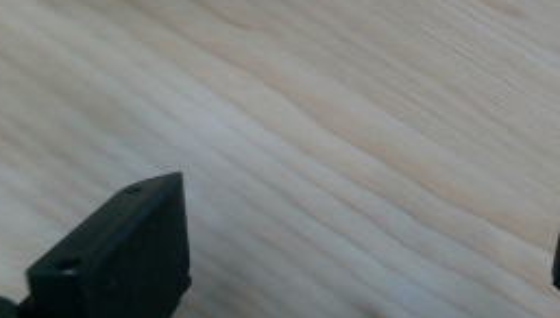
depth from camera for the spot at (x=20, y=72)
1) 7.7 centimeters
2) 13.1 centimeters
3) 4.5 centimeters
2
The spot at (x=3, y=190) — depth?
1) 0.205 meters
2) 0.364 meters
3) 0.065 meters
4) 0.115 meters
4
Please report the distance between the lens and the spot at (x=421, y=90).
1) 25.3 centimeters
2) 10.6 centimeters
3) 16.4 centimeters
3
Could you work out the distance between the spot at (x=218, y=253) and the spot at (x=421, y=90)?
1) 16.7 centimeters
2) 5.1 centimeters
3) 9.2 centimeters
3
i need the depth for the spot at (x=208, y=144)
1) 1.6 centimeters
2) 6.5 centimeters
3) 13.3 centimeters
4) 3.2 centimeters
3
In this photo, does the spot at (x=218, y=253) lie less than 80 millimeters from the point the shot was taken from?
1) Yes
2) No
2
